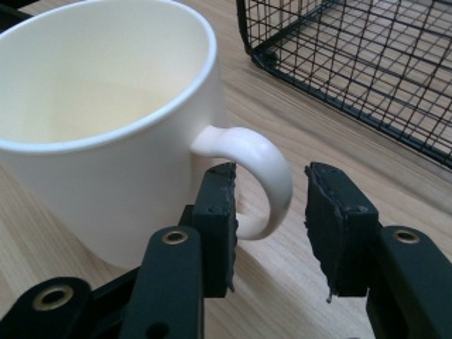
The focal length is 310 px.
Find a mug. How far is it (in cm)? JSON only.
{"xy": [88, 95], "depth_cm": 13.6}
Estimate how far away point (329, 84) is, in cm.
22.0
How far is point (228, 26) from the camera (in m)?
0.277
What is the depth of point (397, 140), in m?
0.186
